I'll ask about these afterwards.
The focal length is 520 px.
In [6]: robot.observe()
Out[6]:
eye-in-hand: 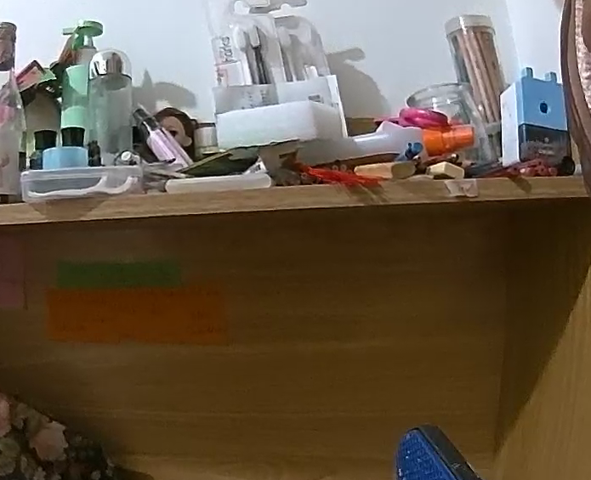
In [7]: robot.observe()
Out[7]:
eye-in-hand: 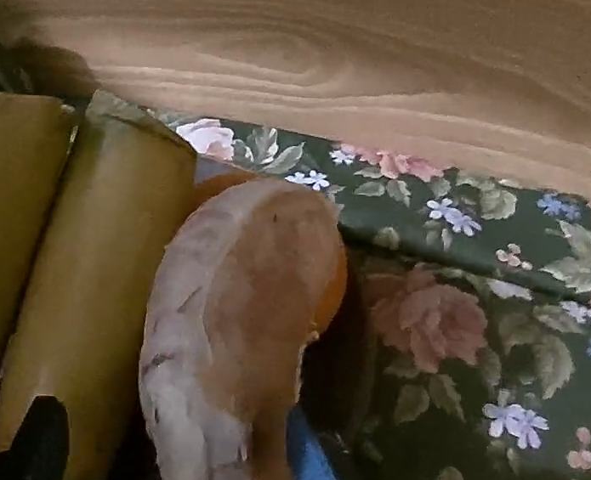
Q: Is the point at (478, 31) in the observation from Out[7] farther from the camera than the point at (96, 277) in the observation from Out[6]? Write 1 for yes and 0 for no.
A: 0
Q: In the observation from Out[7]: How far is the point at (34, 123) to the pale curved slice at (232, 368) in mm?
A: 77 millimetres
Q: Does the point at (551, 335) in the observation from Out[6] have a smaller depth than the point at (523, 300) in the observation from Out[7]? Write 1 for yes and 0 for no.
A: 0
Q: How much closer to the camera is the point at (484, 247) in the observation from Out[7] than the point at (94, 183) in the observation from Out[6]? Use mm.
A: 100 millimetres
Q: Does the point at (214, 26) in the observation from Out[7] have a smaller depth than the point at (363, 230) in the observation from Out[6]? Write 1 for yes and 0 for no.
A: 1
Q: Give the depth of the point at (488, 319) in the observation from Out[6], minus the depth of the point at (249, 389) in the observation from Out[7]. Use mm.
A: 442 millimetres
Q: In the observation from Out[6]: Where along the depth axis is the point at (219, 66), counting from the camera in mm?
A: 513 millimetres
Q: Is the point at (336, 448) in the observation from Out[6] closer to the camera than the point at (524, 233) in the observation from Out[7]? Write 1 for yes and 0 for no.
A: 0
